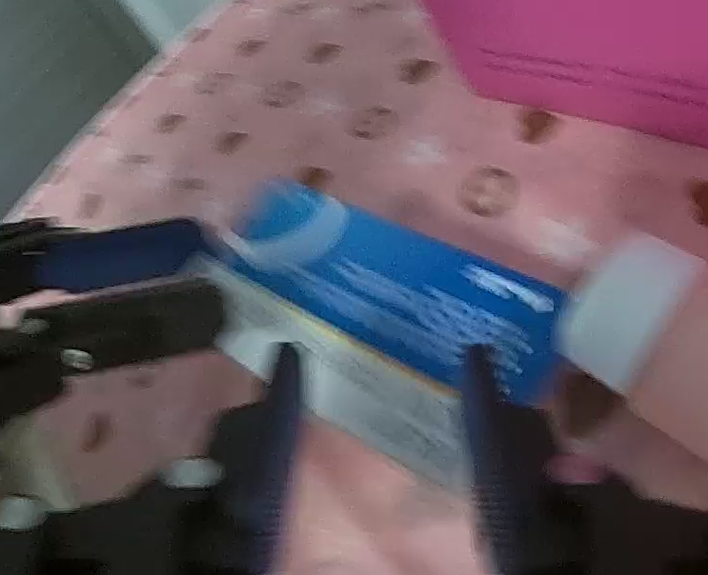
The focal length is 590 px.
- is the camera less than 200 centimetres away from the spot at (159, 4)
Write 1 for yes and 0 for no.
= 1
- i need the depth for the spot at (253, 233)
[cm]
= 17.3
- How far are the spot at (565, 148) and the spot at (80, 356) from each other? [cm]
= 17.5
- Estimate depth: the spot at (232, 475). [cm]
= 8.2
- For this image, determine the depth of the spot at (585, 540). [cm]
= 7.0
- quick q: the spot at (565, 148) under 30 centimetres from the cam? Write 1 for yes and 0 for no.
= 1
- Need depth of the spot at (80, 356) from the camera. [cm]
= 12.2
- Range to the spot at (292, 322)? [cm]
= 15.5
